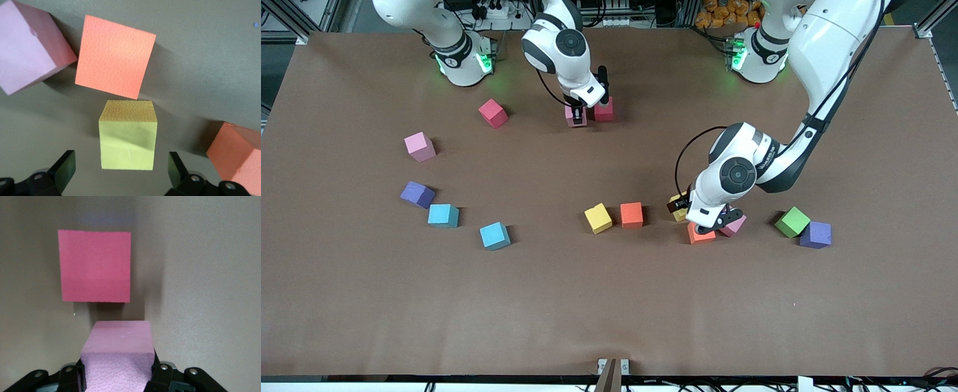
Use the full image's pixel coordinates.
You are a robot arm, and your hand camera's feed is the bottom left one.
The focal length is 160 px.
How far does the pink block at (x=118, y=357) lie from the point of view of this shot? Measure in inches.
4.6 inches

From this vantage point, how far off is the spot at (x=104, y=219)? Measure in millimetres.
183 millimetres

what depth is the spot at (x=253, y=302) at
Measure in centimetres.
18.1 centimetres

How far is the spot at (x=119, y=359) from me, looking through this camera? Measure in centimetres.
11.8 centimetres

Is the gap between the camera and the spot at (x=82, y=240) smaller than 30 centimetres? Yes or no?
yes

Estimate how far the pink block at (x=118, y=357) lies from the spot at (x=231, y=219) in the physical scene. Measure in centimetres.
18.2 centimetres

